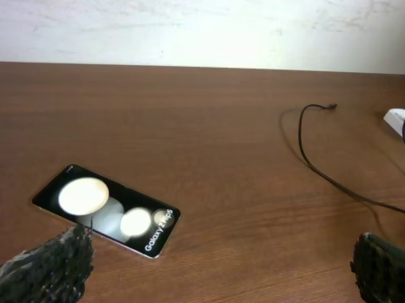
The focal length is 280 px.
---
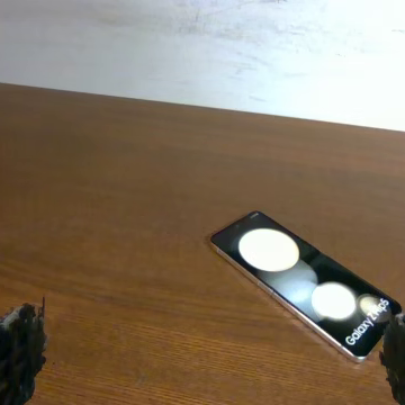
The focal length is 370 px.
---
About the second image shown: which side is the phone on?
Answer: right
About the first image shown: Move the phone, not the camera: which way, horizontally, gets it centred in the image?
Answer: right
